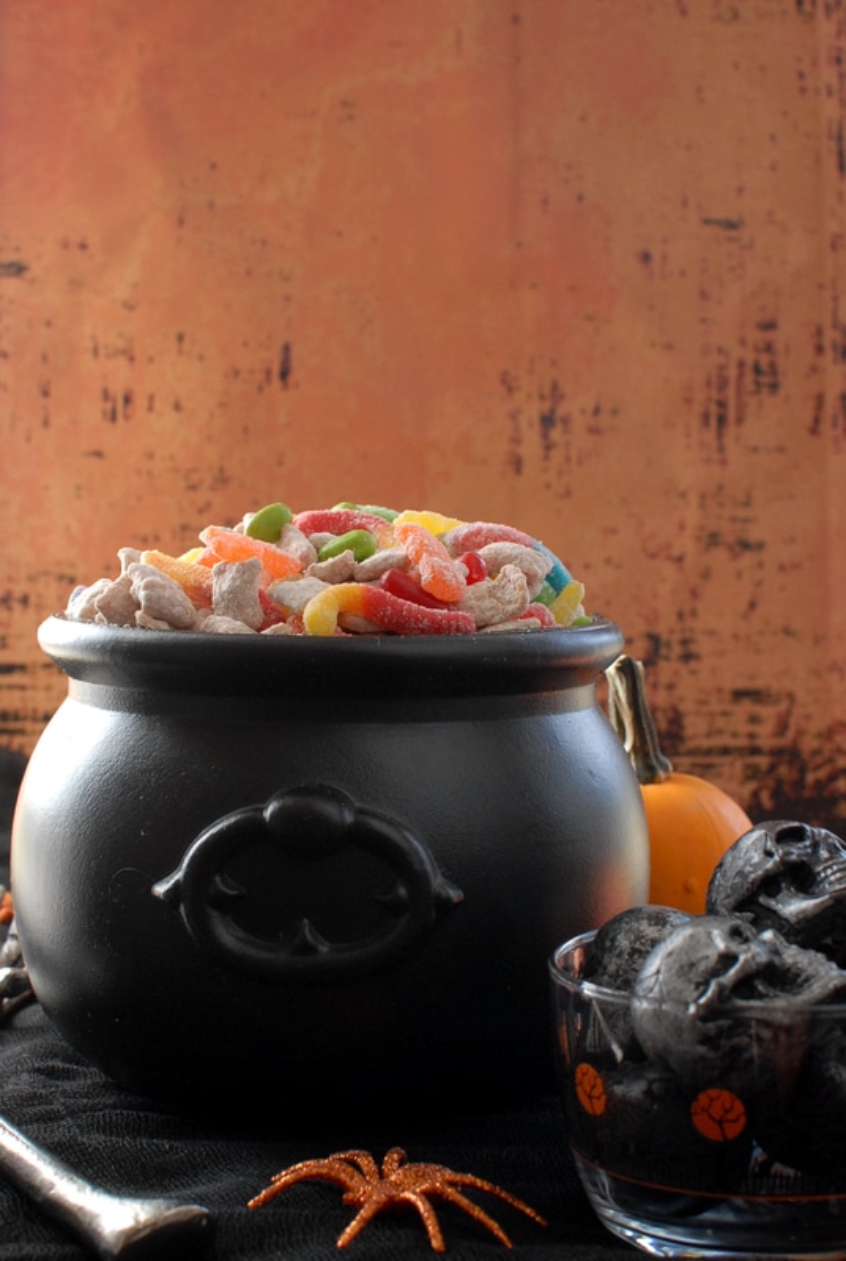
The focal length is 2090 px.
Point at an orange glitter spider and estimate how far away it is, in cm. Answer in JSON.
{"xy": [396, 1192], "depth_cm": 60.3}
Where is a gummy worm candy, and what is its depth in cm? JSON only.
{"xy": [380, 612], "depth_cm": 66.7}
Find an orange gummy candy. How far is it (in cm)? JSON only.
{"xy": [249, 550], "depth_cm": 71.0}
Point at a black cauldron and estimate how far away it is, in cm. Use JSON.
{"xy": [319, 858], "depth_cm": 63.3}
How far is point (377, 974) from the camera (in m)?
0.636
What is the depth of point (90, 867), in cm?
66.5
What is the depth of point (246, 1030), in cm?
64.4
